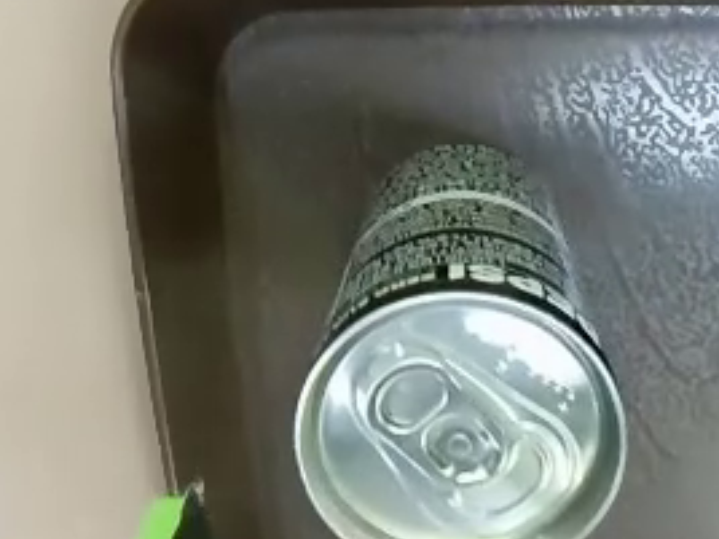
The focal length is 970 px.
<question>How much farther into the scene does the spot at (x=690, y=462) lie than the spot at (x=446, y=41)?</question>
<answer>37 mm.</answer>
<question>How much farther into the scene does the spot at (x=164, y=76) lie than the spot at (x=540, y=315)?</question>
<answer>95 mm.</answer>
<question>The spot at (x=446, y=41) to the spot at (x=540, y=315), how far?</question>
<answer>118 mm.</answer>
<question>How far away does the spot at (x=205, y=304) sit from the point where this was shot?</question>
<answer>266 mm.</answer>
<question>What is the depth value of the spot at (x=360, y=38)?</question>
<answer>243 mm.</answer>
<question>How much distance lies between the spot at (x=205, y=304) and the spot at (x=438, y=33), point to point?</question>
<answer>96 mm.</answer>
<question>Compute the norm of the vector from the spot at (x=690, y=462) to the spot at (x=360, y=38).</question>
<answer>158 mm.</answer>
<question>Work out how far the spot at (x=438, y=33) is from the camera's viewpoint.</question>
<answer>241 mm.</answer>
